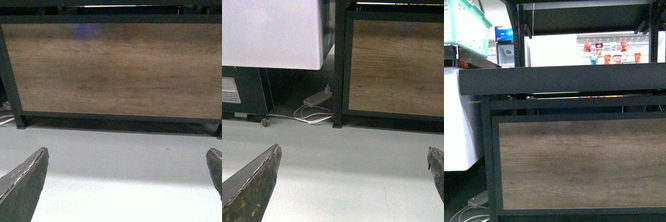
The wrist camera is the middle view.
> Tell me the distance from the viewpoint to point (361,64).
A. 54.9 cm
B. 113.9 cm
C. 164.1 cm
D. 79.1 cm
D. 79.1 cm
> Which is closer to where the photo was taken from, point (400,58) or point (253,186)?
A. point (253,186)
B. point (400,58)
A. point (253,186)
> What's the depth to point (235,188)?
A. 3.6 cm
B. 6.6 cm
B. 6.6 cm
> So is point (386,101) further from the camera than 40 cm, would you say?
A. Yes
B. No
A. Yes
